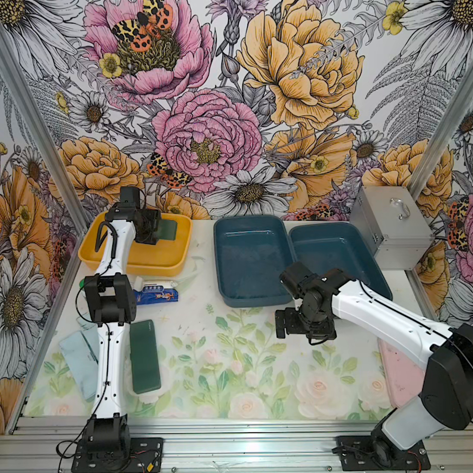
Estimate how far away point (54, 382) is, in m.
0.863
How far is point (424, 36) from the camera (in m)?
0.807
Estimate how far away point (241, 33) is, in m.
0.804
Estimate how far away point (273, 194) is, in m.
1.182
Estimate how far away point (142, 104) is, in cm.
92.8
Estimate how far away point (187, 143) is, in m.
1.026
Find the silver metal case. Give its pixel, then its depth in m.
(387, 218), 1.047 m
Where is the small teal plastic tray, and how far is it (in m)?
(238, 238), 1.176 m
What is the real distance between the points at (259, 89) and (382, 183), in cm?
56.2
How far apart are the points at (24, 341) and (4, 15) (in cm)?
81.6
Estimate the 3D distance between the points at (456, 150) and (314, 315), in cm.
70.0
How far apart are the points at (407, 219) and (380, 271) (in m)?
0.199
